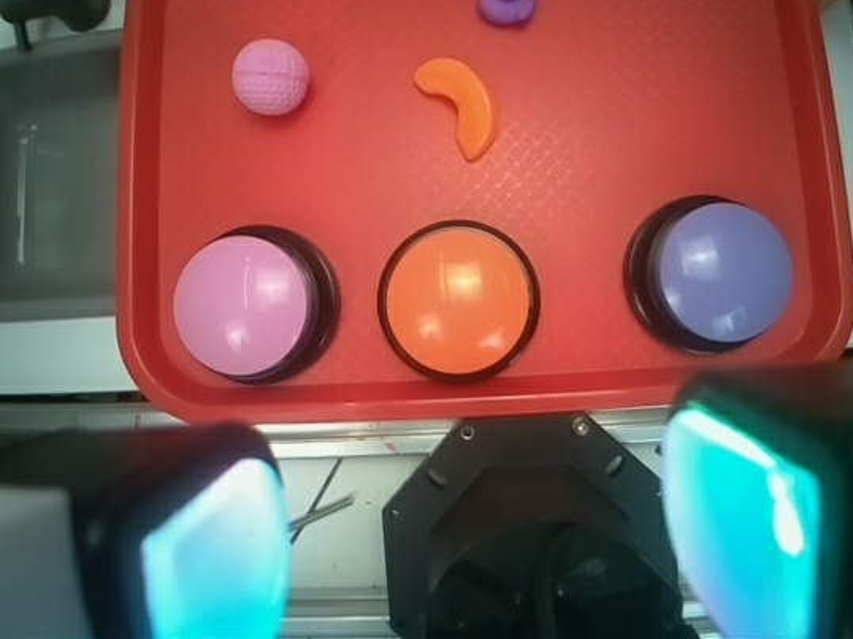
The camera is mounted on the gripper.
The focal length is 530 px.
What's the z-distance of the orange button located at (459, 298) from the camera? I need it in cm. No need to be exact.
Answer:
26
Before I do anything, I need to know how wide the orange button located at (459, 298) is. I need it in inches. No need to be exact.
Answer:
3
